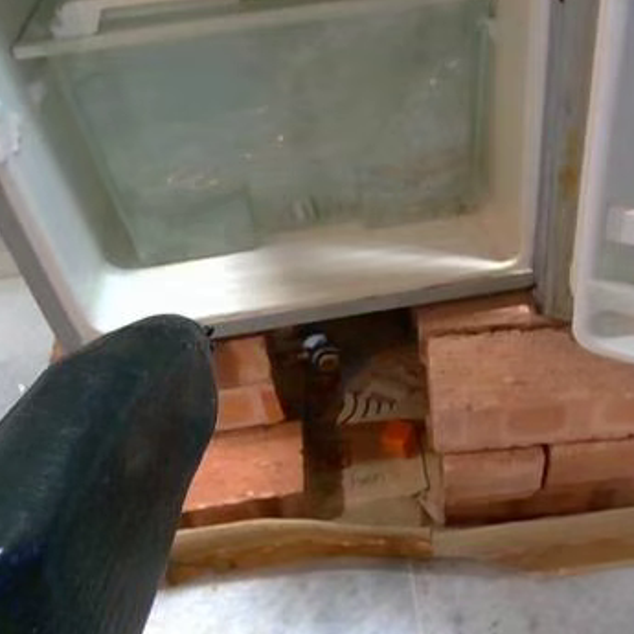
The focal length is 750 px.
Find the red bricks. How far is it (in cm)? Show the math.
Location: (522, 394)
Endpoints: (542, 327), (552, 446)
Apparent size = √((552 − 542)² + (446 − 327)²) = 119 px
Physical size ≈ 10.7 cm
Depth = focal length × physical size ÷ apparent size = 750 × 10.7 ÷ 119 = 67.4 cm
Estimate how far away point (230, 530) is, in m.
0.720
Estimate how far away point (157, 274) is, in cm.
70.6
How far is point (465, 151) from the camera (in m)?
0.705
